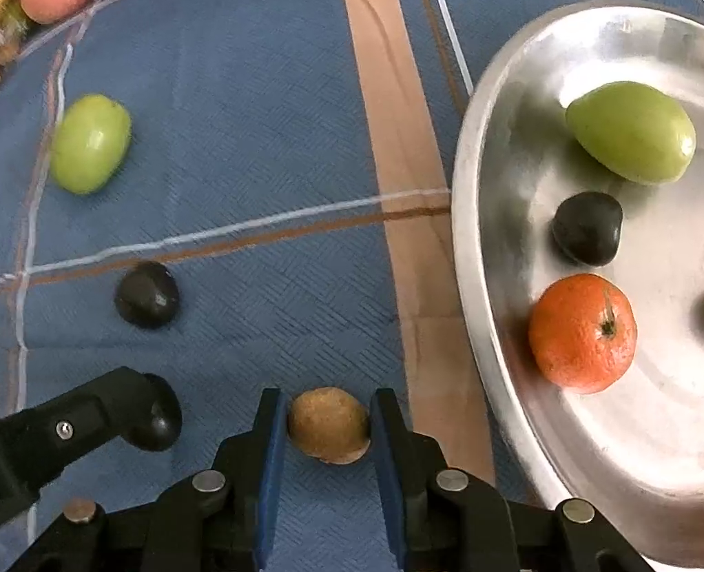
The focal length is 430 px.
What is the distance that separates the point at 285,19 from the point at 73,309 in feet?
0.581

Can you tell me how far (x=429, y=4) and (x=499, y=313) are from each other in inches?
6.03

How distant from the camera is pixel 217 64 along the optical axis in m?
0.183

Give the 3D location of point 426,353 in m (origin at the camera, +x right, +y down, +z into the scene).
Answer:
(0.025, 0.022, 0.139)

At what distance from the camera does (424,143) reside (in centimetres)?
15.5

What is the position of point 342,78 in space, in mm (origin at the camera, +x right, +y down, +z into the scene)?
(-3, -89, 168)

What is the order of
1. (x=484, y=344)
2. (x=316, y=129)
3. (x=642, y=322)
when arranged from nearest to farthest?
(x=484, y=344) → (x=642, y=322) → (x=316, y=129)

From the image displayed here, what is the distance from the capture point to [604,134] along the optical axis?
0.125m

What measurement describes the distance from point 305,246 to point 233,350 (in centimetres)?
4.7

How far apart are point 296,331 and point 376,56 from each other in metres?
0.123

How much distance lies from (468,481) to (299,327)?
0.086 m

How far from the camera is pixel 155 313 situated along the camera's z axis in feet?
0.488

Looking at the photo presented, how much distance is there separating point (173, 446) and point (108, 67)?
0.728 ft

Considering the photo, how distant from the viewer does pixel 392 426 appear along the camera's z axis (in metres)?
0.099

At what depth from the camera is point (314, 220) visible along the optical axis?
156 millimetres

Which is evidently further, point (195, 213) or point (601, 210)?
point (195, 213)

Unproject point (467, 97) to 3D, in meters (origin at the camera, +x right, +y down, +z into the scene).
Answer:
(0.048, -0.077, 0.157)

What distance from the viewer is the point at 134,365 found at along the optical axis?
15.5 cm

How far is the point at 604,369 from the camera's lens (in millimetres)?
106

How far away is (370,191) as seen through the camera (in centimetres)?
15.5

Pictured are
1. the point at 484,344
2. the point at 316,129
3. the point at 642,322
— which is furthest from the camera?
the point at 316,129

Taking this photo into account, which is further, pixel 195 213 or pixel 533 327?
pixel 195 213

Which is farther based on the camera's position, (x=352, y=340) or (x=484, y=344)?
(x=352, y=340)
